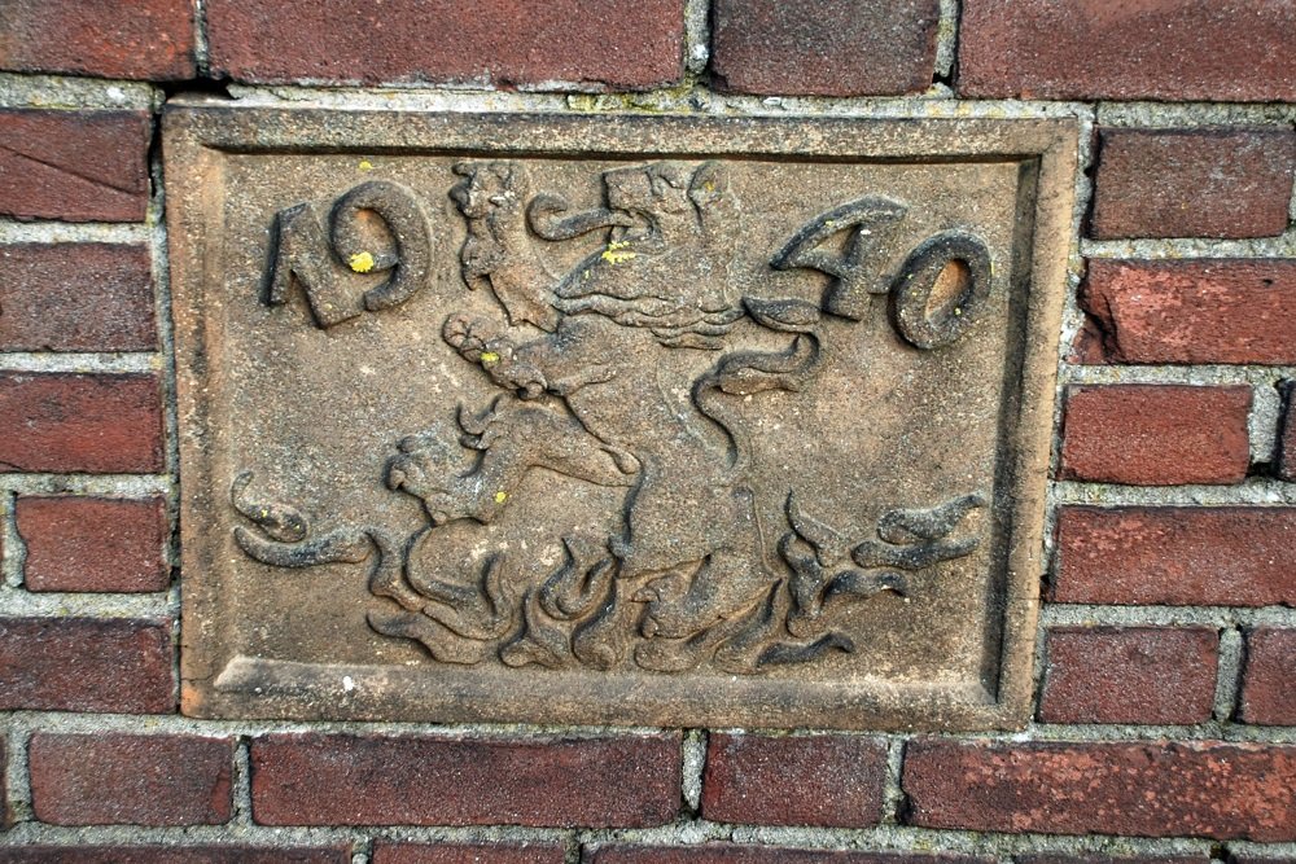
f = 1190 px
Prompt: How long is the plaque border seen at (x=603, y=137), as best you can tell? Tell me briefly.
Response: around 16 inches

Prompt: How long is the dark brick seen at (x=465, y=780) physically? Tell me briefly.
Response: 9 inches or so.

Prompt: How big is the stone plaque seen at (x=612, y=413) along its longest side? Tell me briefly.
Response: I make the stone plaque seen at (x=612, y=413) about 17 inches.

